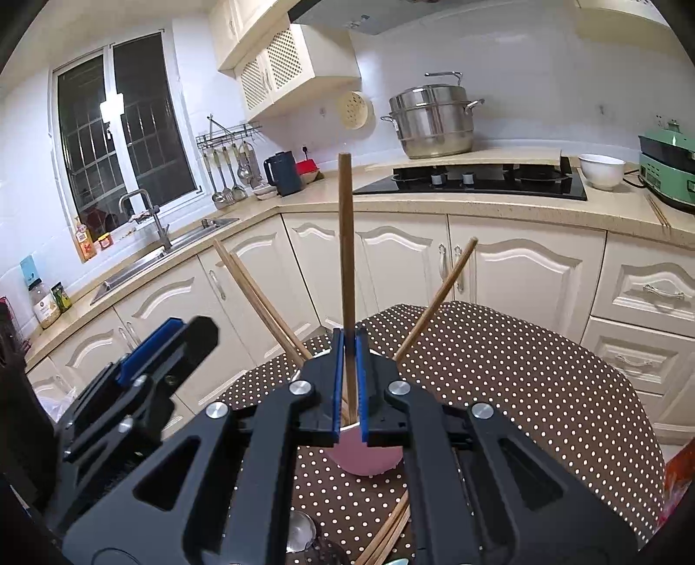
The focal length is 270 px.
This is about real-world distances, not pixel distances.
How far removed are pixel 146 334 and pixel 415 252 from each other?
41.71 inches

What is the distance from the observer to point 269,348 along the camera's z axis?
1281 millimetres

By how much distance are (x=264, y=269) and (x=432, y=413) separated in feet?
3.96

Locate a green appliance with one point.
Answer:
(669,170)

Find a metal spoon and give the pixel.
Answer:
(301,530)

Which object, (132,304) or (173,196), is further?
(173,196)

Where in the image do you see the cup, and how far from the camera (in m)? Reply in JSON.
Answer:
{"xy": [365, 456], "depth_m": 0.175}

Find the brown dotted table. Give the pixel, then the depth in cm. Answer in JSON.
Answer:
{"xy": [521, 370], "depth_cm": 25.2}

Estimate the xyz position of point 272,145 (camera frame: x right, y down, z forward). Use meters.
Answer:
(-0.538, -0.856, 1.684)

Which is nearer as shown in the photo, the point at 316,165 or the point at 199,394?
the point at 199,394

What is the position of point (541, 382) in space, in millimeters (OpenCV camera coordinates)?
(216, 128, 224)

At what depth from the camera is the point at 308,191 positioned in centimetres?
131.9

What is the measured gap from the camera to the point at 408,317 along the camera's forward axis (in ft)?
1.30

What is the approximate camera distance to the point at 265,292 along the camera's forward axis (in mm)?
1220

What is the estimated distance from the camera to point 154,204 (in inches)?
51.71

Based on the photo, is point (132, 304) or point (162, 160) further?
point (162, 160)

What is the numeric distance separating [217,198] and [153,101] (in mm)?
855

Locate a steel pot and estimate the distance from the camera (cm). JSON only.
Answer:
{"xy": [434, 121], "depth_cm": 73.7}

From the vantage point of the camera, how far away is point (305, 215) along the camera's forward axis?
1076 mm

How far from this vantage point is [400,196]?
759 mm

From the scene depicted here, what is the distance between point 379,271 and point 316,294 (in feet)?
1.67

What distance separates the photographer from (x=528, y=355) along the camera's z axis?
264mm

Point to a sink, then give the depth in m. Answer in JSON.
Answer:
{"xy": [173, 252], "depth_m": 0.976}
